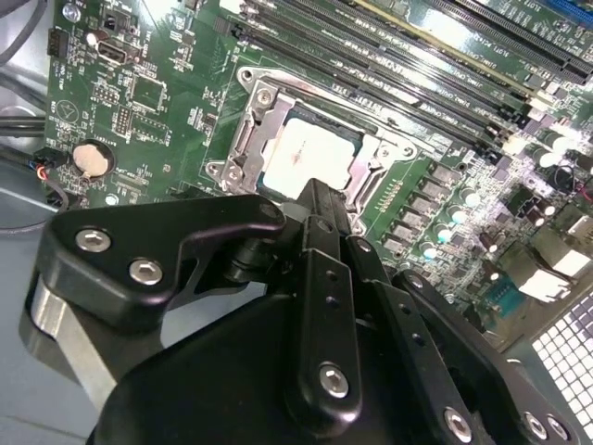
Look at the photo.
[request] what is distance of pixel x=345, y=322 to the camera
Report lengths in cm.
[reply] 8.1 centimeters
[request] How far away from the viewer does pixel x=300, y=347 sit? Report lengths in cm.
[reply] 6.9 centimeters
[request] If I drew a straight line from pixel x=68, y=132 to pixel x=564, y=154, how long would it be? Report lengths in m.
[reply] 0.277 meters
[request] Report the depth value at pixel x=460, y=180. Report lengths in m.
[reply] 0.209 meters
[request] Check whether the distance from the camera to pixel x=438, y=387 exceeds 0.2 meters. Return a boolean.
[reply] False
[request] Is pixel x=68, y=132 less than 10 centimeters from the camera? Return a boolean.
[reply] False
